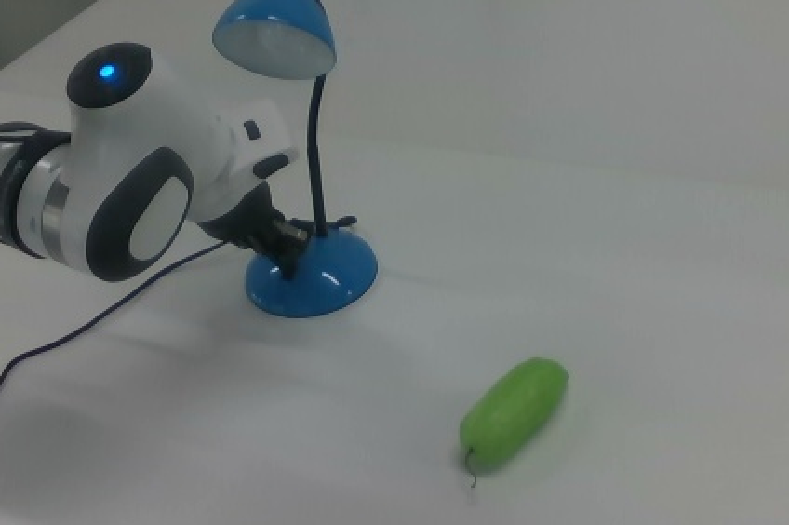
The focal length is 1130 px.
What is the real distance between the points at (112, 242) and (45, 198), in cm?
6.5
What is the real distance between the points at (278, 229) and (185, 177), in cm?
17.0
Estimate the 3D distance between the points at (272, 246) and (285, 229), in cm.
4.5
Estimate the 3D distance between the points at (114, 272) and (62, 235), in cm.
4.9
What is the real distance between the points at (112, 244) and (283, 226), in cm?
23.2
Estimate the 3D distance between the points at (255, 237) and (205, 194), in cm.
12.0
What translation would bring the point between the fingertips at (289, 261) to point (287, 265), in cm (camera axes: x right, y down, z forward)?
-0.1, 0.3, -1.5
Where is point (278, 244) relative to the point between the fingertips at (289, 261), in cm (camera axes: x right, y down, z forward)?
-0.8, -1.9, -4.7
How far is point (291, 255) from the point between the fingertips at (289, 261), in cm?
6.9
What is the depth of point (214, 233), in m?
1.020
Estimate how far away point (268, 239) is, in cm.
106.7
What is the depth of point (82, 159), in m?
0.848
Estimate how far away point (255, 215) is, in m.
1.015
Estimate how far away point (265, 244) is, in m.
1.073
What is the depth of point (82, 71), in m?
0.862
